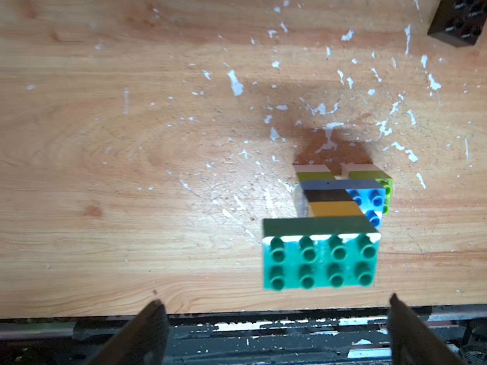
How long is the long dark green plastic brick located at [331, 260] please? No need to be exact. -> 6cm
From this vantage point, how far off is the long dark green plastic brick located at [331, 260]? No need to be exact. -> 14cm
